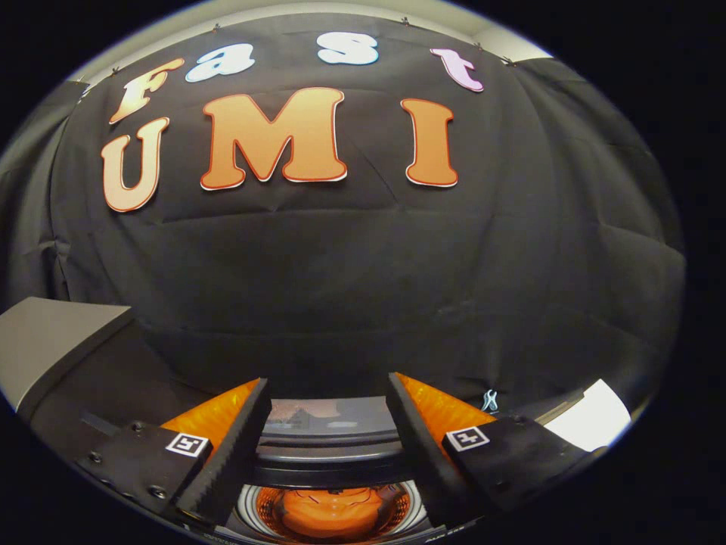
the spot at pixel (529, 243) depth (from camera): 28.0 in.
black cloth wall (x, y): (329, 288)
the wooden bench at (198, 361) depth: Not in this picture.
